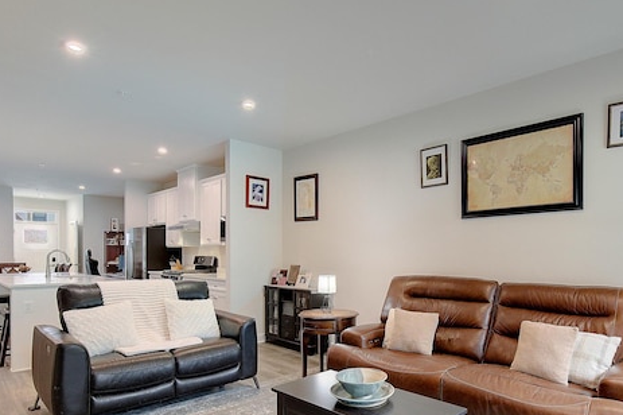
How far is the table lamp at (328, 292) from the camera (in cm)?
407.8
